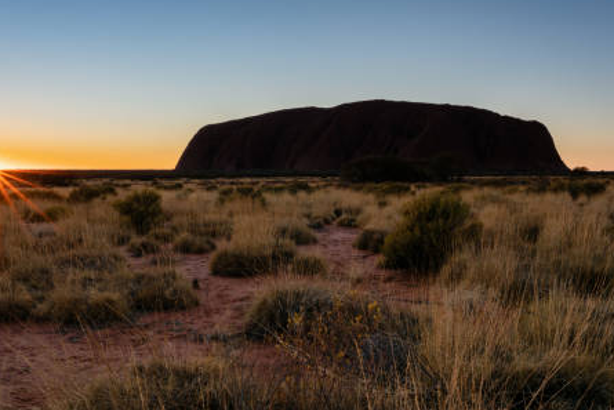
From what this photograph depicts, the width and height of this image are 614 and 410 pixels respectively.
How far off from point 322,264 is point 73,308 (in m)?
3.38

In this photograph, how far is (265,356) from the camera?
3403 millimetres

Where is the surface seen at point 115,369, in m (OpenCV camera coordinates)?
(-1.43, 1.22, 2.92)

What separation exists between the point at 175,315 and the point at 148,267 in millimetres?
2232

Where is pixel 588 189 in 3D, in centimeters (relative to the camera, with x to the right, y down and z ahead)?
(1324, -69, 1902)

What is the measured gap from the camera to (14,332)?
4023 mm

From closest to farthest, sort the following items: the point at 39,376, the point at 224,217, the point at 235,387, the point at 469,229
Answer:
the point at 235,387
the point at 39,376
the point at 469,229
the point at 224,217

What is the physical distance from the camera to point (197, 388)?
7.24 ft

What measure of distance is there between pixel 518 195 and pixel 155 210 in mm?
14456

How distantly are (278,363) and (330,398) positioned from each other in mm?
1247

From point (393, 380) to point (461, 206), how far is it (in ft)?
17.7

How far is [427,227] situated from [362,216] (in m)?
6.17

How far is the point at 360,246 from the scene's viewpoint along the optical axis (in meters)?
8.78

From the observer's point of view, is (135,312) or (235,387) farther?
(135,312)

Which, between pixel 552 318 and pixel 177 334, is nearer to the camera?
pixel 552 318

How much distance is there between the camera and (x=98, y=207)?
12735mm

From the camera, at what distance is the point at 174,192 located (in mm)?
22345

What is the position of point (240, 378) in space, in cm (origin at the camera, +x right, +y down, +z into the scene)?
(-36, 96, 217)

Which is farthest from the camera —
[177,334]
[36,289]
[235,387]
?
[36,289]

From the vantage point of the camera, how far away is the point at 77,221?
31.3 ft

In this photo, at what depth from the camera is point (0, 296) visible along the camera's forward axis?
4.50 metres

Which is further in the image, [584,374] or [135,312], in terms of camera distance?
[135,312]

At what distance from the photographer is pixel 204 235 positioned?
9.81 meters
